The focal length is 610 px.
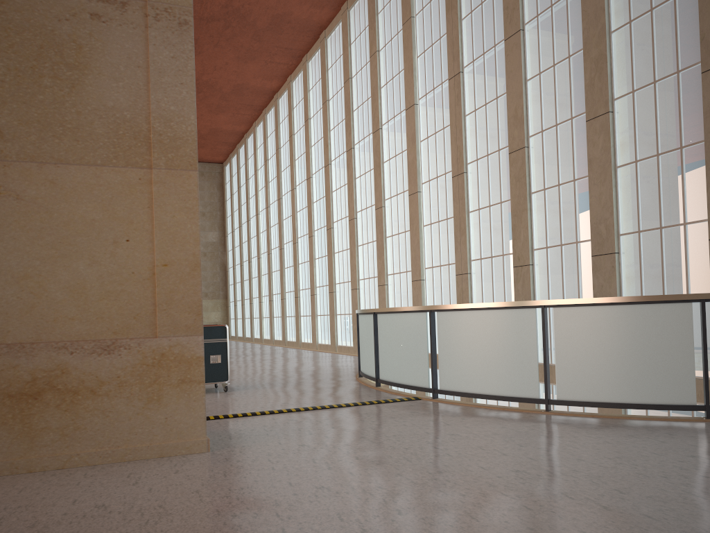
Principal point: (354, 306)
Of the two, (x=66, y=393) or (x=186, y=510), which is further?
(x=66, y=393)

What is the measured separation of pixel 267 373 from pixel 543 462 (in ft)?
41.9

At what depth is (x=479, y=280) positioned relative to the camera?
2085cm

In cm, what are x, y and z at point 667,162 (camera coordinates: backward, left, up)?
(-1386, -706, 327)

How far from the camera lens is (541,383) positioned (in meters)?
18.1

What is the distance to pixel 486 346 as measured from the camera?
10437mm

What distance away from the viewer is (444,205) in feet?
74.9

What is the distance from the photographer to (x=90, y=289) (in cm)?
723

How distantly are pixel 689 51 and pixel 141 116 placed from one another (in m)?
11.8

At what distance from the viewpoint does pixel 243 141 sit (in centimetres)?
5302

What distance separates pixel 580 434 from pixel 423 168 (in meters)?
17.8

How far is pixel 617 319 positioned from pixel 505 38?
13.1 metres

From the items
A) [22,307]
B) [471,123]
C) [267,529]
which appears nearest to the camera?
[267,529]

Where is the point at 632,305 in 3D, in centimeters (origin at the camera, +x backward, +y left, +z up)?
(-893, -404, 3)

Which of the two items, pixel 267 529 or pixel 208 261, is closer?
pixel 267 529

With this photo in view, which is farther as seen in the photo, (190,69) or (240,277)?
(240,277)

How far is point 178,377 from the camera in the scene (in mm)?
7560

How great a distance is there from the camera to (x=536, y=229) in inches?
712

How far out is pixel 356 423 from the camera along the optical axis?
30.4ft

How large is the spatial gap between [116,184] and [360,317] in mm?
8755

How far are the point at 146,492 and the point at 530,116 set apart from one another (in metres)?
16.0

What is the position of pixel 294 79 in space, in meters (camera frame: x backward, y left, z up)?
(-39.25, 3.88, 14.53)

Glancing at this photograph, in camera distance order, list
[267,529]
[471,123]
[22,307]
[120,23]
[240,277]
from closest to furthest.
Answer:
[267,529] < [22,307] < [120,23] < [471,123] < [240,277]
